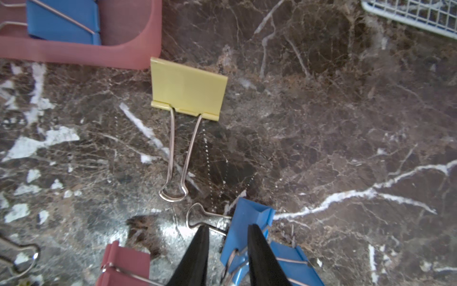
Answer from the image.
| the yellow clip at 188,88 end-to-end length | 5.0 cm |
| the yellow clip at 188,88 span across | 3.1 cm |
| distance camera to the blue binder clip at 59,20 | 10.1 cm |
